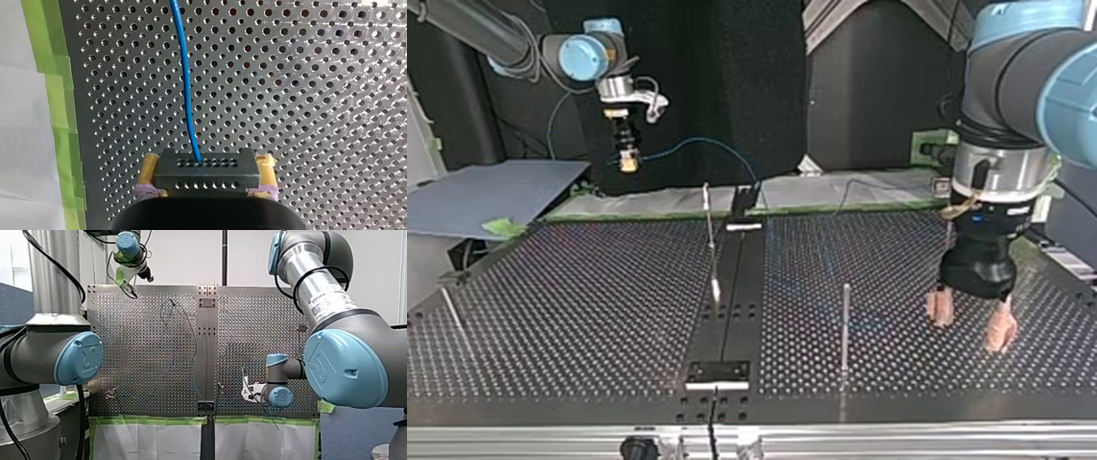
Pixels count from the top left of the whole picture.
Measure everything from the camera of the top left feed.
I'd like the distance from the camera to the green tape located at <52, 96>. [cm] 41 cm
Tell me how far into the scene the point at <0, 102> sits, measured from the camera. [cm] 43 cm
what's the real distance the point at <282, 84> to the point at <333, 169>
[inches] 6 in
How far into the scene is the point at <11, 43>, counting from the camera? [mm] 388 mm
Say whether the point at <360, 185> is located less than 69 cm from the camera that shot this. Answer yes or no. Yes
